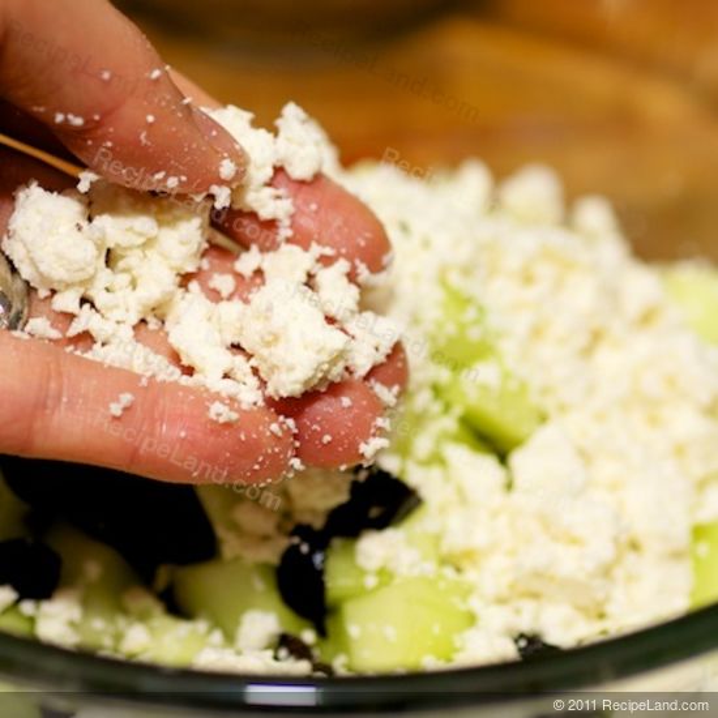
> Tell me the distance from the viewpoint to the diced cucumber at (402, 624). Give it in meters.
Maybe 0.287 meters.
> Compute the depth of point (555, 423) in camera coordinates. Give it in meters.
That's 0.316 meters.
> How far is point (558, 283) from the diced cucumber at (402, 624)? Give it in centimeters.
They're about 8.3 centimeters apart.
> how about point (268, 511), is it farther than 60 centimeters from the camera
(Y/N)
N
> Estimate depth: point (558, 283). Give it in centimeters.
Its depth is about 34.1 centimeters.
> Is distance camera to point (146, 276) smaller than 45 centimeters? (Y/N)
Y
